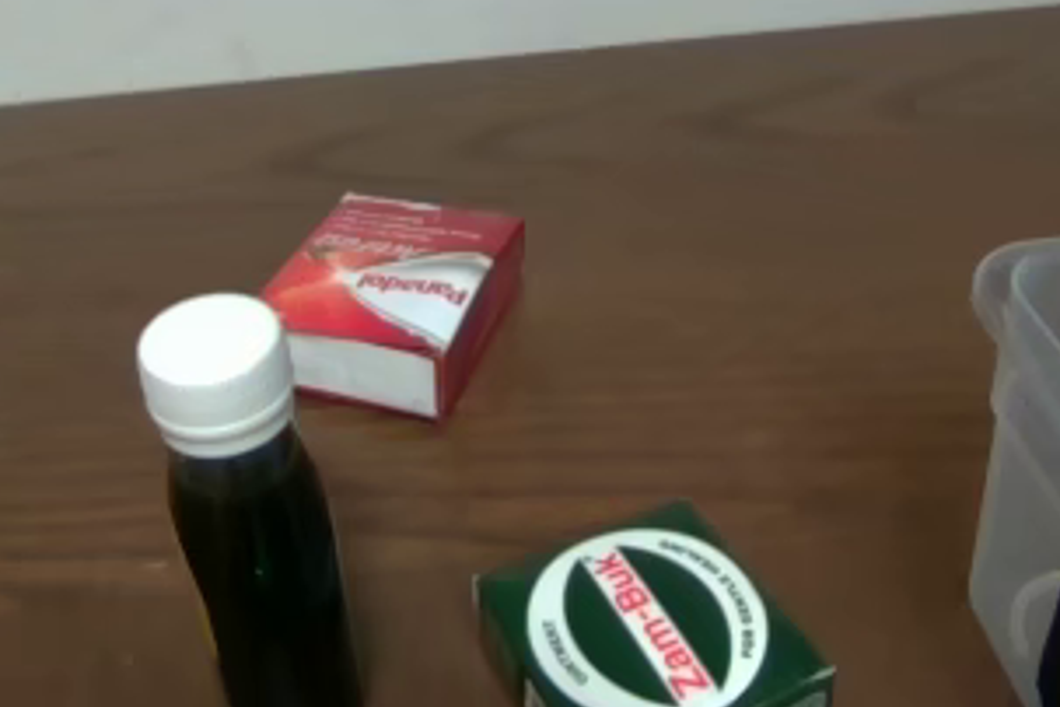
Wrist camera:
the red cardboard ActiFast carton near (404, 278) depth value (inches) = 14.9
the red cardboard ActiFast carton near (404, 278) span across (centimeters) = 7.8
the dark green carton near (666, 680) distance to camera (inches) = 9.9
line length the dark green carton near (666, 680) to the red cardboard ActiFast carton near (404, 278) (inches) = 6.6
